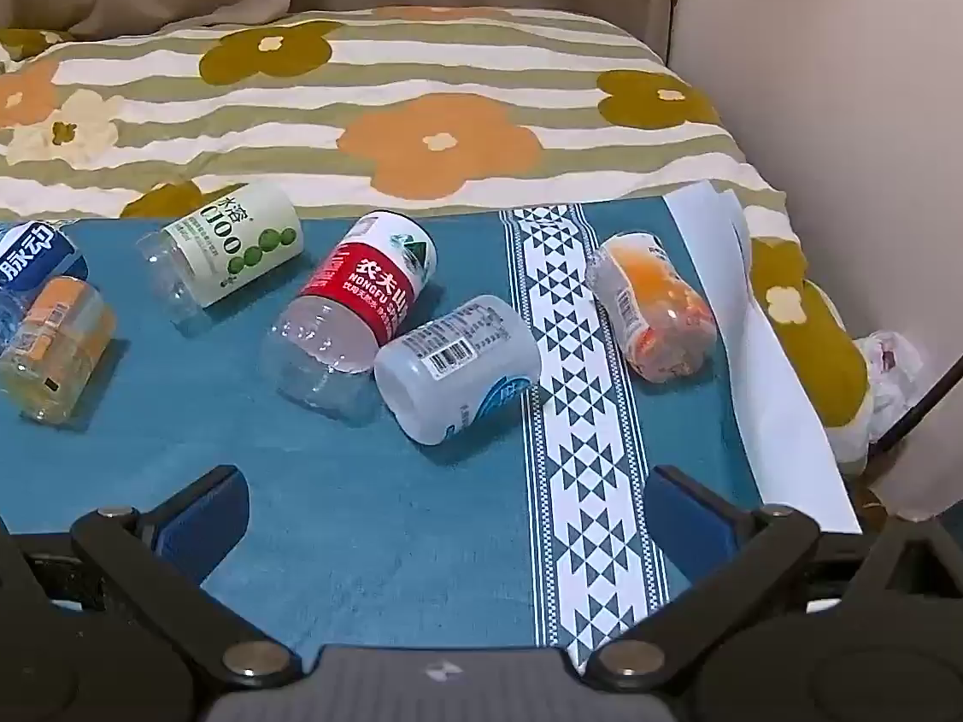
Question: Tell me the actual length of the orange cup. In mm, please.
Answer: Measured end to end, the orange cup is approximately 99 millimeters.

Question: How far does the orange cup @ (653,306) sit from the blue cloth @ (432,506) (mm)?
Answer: distance from the blue cloth to the orange cup is roughly 168 millimeters

